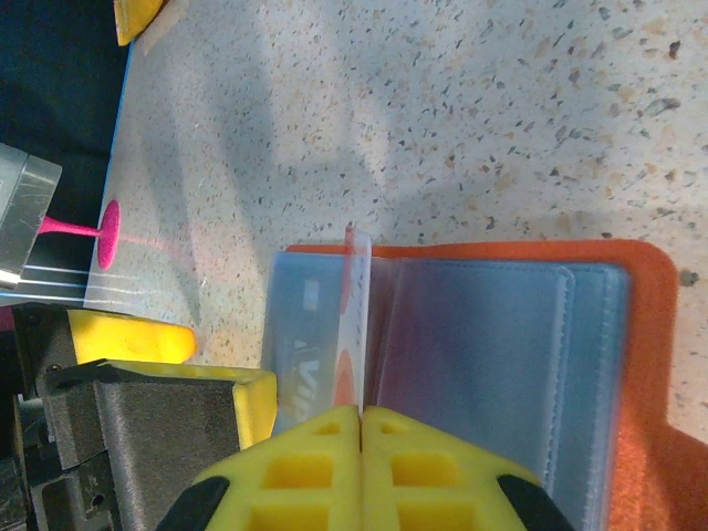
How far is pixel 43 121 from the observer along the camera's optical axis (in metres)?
0.51

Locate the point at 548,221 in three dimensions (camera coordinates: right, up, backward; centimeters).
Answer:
(4.7, 1.2, -10.6)

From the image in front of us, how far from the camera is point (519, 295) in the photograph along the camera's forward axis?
9.3 centimetres

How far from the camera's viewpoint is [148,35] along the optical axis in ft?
1.45

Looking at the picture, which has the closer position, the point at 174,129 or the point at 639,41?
the point at 639,41

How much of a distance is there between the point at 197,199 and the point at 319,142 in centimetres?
13.0

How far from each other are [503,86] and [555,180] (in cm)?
3.3

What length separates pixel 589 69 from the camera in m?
0.10

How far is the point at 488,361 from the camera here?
98 mm

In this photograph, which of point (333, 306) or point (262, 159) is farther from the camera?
point (262, 159)

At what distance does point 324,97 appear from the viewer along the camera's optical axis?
186 millimetres

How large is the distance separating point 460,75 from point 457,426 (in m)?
0.10

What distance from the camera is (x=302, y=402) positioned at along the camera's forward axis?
0.494 feet

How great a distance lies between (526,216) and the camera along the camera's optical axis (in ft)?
0.36

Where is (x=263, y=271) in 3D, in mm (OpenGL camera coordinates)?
(-43, -1, -205)

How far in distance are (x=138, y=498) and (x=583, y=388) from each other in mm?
112
